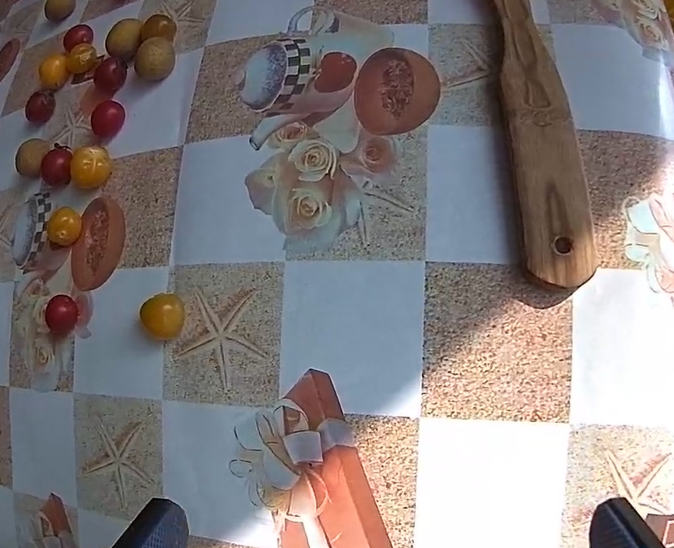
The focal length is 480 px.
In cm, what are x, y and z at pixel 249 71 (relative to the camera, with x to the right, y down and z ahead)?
(-4.9, -11.3, 24.6)

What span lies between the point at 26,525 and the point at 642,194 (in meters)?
0.391

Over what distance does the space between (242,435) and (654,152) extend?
0.770 ft

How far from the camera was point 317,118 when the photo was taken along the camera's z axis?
0.757 feet

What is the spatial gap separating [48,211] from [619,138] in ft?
1.046

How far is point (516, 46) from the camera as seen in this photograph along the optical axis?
0.205 m

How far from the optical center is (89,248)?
0.249 meters

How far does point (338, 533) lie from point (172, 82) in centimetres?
25.9

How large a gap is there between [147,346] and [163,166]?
0.097 m

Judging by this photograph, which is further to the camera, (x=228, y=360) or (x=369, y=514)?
(x=228, y=360)

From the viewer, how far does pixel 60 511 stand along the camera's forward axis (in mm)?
225

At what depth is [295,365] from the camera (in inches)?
8.26

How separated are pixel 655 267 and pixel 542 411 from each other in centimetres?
8.3

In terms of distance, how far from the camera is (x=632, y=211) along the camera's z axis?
18.3 centimetres

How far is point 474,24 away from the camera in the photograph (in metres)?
0.224

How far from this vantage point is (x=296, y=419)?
205 millimetres

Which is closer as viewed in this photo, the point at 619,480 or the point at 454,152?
the point at 619,480

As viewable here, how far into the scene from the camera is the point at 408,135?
0.219 meters

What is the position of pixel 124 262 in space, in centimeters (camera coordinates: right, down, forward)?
(-11.4, -1.0, 24.1)

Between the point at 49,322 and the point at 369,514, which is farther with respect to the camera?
the point at 49,322

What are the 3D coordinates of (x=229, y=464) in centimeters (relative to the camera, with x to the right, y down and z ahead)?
(-5.2, 8.7, 20.8)
